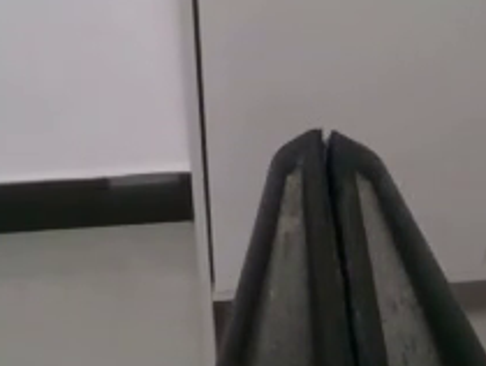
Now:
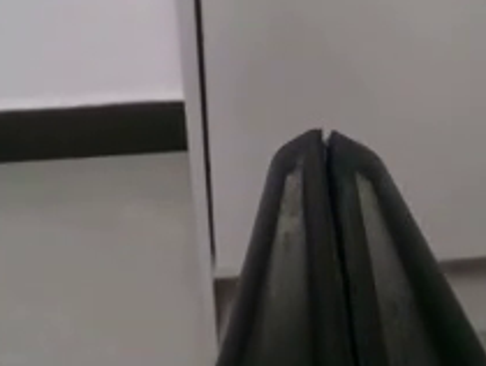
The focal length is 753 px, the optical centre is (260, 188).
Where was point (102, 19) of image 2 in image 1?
[120, 99]
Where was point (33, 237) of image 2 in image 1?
[54, 291]
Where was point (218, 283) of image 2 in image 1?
[217, 306]
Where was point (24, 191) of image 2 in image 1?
[46, 252]
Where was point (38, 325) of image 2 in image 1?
[57, 365]
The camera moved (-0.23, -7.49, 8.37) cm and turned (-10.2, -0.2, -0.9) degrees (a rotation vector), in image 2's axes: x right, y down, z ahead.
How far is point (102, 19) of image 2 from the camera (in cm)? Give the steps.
Same point in image 1: (120, 99)
Lens distortion: small
Without the rotation = (120, 99) rotated by (10.2, 0.2, 0.9) degrees = (120, -44)
Parallax in y = -44 - 19 = -63 px
Pixels from centre = -44 - 188 = -232 px
Depth = (focal length * move down - pixels from centre * move ahead) / parallax = (753 * (-7.49) - (-232) * 8.37) / (-63) = (-5639.97 - (-1941.84)) / (-63) = -3698.13 / (-63) = 58.7 cm
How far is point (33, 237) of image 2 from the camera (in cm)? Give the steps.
Same point in image 1: (54, 291)
Lens distortion: small
Without the rotation = (54, 291) rotated by (10.2, 0.2, 0.9) degrees = (58, 153)
Parallax in y = 153 - 237 = -84 px
Pixels from centre = 153 - 188 = -35 px
Depth = (focal length * move down - pixels from centre * move ahead) / parallax = (753 * (-7.49) - (-35) * 8.37) / (-84) = (-5639.97 - (-292.95)) / (-84) = -5347.02 / (-84) = 63.7 cm
